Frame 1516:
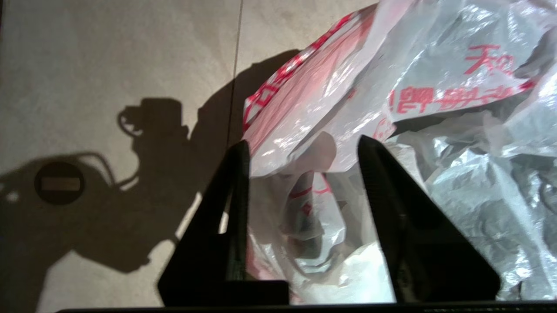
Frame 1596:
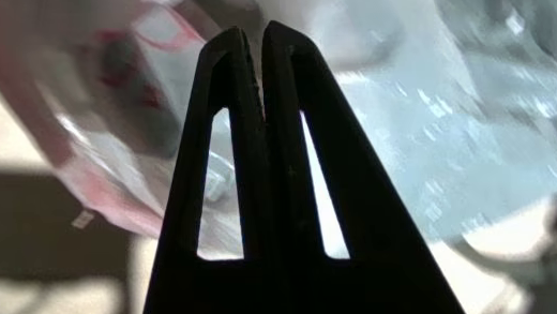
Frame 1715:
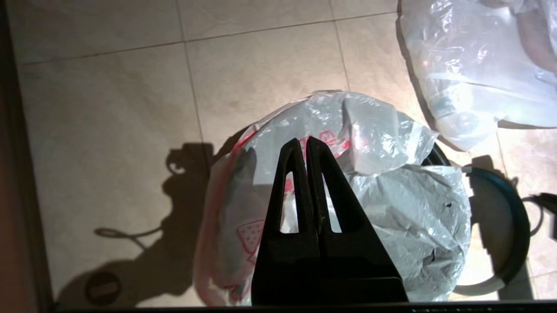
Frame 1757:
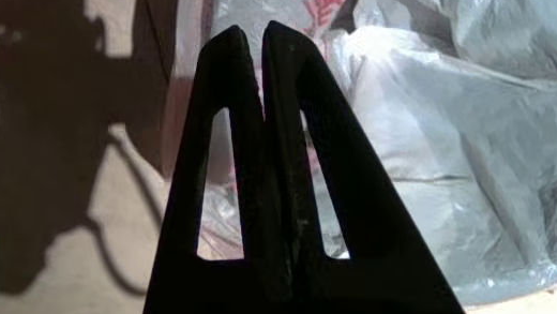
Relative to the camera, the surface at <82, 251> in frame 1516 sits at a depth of 408 millimetres.
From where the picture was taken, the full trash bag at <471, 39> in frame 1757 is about 441 millimetres away.
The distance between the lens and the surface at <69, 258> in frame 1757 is 661 millimetres.
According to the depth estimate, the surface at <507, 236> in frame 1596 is 723 millimetres from the camera.
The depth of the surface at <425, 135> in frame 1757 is 431 millimetres.
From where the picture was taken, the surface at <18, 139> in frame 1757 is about 635 millimetres away.
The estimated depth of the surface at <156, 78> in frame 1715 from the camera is 561 millimetres.
